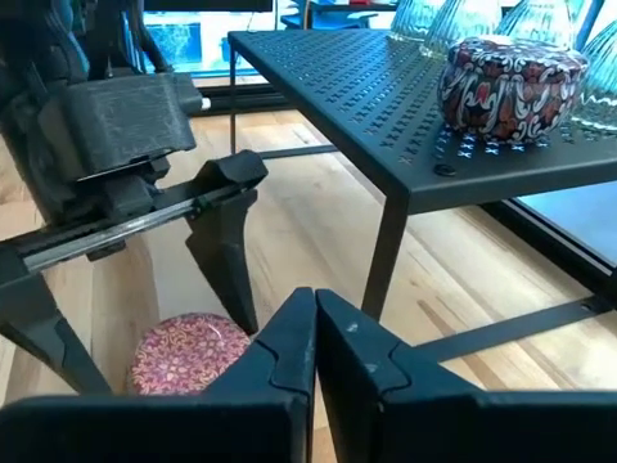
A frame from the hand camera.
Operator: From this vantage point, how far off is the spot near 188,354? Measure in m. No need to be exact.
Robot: 0.21
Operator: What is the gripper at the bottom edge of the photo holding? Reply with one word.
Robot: Nothing
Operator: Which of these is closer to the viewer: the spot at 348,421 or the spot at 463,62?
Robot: spot at 348,421
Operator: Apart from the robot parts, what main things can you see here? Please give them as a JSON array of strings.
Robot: ["black perforated metal rack", "round pink patterned tin", "round red, black and white patterned tin", "clear ribbed glasses", "light wooden surface"]
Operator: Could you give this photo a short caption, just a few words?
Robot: Robot grippers beside a black rack
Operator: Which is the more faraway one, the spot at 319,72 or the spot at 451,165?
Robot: spot at 319,72
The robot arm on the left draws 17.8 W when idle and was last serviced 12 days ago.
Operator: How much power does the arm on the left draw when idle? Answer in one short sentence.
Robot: The arm on the left draws 17.8 W when idle.
